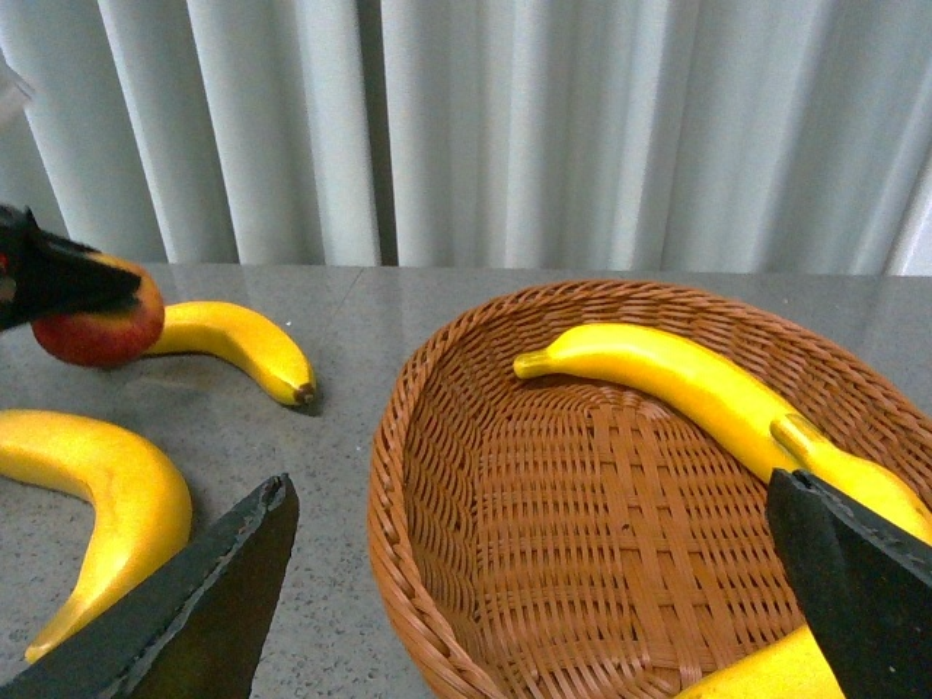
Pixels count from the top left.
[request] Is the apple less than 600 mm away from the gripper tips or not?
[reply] Yes.
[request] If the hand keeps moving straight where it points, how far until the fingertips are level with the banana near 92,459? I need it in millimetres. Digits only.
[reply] 153
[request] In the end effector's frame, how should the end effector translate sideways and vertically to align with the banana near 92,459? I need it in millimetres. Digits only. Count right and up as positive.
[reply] [-201, -124]
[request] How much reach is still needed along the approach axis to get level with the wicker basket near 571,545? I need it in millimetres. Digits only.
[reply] 120
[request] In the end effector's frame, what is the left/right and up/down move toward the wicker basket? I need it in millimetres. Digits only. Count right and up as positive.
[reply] [42, -148]
